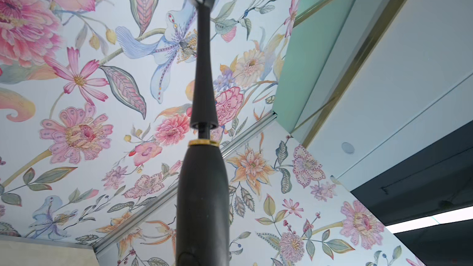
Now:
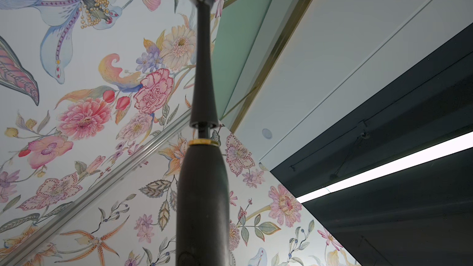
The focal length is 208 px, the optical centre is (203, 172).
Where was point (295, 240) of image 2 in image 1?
[373, 265]
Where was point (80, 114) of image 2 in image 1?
[169, 125]
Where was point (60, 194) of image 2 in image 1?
[149, 189]
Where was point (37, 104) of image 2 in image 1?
[144, 118]
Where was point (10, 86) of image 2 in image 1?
[131, 106]
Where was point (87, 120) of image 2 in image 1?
[173, 130]
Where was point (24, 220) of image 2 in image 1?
[124, 205]
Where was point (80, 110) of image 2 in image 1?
[170, 122]
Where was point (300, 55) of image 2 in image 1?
[393, 58]
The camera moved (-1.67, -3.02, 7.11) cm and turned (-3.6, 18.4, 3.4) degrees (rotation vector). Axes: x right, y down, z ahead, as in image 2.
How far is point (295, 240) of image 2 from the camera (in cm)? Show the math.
In image 1: (373, 265)
Lens distortion: small, but non-square pixels can throw off triangulation
Depth by eye ≈ 84.0 cm
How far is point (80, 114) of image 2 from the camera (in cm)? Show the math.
In image 1: (169, 125)
Lens distortion: small
Without the rotation = (169, 125) rotated by (3.6, -18.4, -3.4) degrees = (89, 109)
Disparity in x = 89 - 80 = 9 px, too small to triangulate
Depth by eye ≈ 46.7 cm
